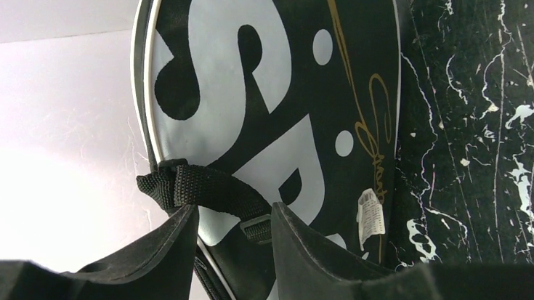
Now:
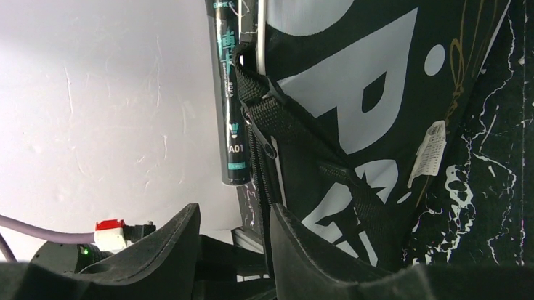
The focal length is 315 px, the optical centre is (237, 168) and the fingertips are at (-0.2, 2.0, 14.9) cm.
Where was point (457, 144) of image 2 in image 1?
[409, 199]
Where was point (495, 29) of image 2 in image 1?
[396, 105]
